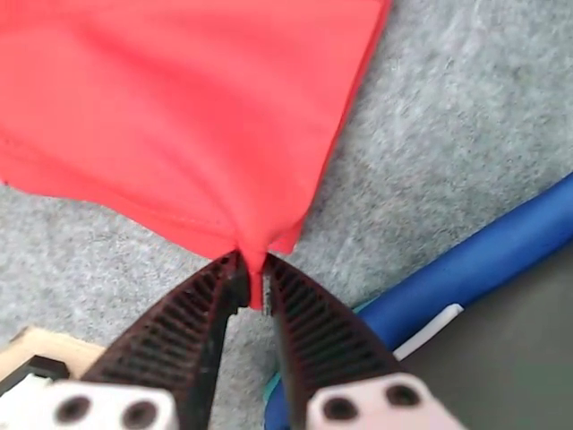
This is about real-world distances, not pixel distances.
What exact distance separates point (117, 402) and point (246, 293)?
5.7cm

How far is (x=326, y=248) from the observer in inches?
6.48

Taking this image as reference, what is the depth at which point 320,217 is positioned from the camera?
0.523ft

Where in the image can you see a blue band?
(457, 269)

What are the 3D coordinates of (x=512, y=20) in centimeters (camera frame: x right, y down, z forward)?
(7.8, -6.4, 13.7)

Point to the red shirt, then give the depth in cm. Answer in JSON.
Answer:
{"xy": [170, 107], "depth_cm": 13.4}

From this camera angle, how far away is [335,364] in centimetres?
8.7

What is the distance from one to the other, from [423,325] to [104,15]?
0.148m

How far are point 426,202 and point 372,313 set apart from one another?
0.157 feet

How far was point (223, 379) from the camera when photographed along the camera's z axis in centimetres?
18.6

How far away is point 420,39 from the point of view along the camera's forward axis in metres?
0.138

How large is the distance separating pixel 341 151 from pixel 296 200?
0.086ft

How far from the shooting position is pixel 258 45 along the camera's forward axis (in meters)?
0.131

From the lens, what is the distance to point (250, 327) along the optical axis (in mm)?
177

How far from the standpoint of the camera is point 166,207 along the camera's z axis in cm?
14.4

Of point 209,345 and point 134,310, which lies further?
point 134,310

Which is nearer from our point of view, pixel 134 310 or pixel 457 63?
pixel 457 63

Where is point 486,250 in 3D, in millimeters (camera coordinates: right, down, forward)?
(74, 15, 147)

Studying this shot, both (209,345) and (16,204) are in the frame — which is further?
(16,204)
